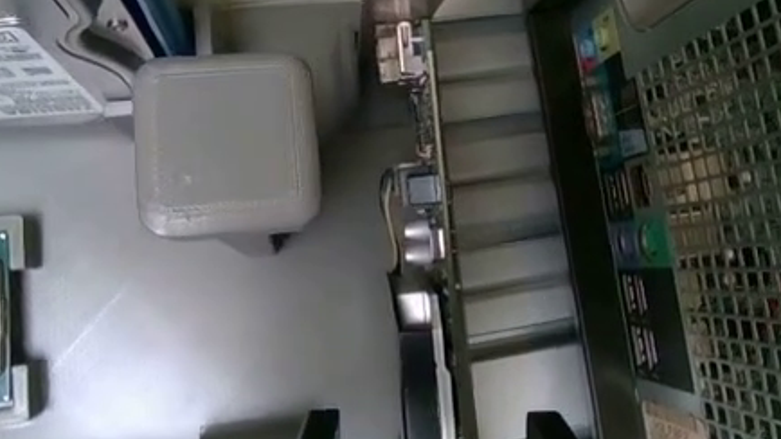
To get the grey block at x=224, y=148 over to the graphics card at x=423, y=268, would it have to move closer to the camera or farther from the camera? farther
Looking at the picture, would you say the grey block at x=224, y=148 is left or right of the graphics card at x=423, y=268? left
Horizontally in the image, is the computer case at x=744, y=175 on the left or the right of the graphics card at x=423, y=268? right
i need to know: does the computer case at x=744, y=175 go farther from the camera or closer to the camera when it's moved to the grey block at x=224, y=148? closer
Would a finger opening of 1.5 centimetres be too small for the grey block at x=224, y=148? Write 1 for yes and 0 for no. 1
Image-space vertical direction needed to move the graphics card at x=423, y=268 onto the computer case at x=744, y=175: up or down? up
